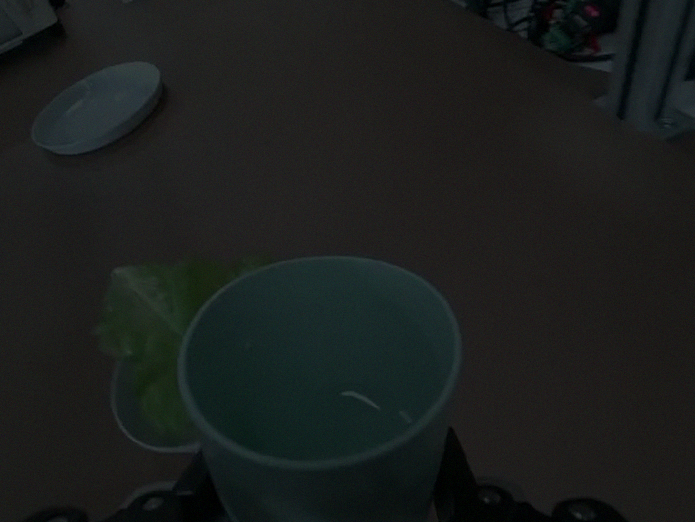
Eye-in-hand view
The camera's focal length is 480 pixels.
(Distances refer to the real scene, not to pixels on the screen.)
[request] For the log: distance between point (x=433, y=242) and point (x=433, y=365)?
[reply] Approx. 25.5 cm.
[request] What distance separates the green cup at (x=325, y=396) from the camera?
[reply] Approx. 16.7 cm.
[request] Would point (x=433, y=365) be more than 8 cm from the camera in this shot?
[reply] Yes.
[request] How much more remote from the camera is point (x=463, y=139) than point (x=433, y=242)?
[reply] Approx. 6.4 cm.
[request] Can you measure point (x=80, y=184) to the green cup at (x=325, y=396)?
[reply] Approx. 52.2 cm.
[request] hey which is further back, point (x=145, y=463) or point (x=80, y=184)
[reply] Point (x=80, y=184).
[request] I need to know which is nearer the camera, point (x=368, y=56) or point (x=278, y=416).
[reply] Point (x=278, y=416).
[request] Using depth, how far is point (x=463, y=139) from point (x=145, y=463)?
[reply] Approx. 37.3 cm.
